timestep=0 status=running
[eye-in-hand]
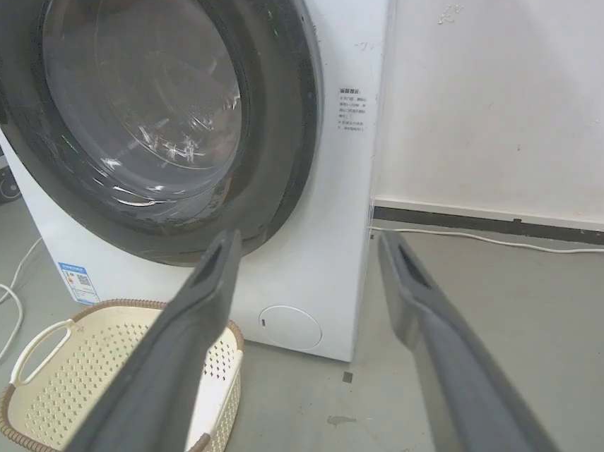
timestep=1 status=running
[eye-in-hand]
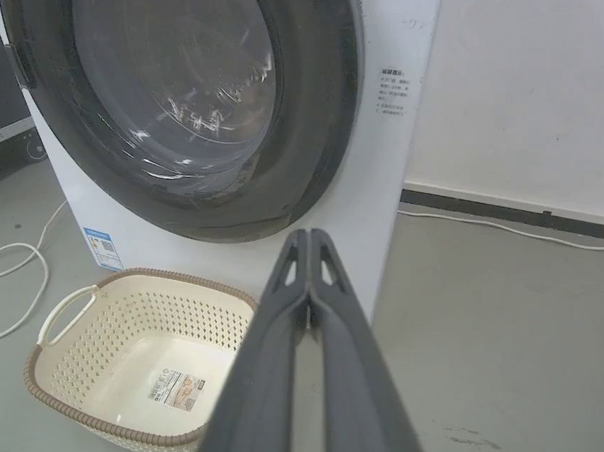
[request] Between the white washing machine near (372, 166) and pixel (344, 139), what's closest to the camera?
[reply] pixel (344, 139)
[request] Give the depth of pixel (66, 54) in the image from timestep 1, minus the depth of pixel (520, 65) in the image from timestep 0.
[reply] -31.1 centimeters
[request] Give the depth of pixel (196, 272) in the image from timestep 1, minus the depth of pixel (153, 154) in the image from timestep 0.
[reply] 13.4 centimeters
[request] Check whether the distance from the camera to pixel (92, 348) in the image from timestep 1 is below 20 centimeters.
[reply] no
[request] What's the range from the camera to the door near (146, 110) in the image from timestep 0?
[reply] 48.4 centimeters
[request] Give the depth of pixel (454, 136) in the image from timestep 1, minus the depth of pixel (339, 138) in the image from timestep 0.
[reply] 48.4 centimeters
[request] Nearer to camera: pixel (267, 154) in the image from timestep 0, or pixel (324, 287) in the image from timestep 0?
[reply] pixel (267, 154) in the image from timestep 0
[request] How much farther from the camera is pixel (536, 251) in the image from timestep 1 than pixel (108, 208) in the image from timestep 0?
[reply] 36.0 centimeters
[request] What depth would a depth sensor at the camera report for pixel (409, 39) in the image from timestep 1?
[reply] 32.3 centimeters
